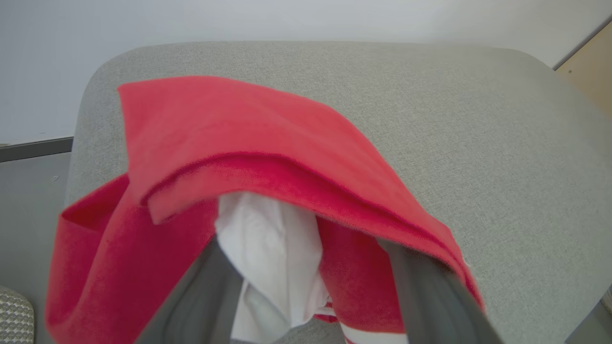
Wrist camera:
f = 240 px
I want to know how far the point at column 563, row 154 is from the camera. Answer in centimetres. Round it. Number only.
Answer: 34
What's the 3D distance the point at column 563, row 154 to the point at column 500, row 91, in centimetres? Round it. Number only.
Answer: 13
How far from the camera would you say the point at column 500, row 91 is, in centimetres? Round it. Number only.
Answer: 37
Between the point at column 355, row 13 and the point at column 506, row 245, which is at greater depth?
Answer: point at column 355, row 13
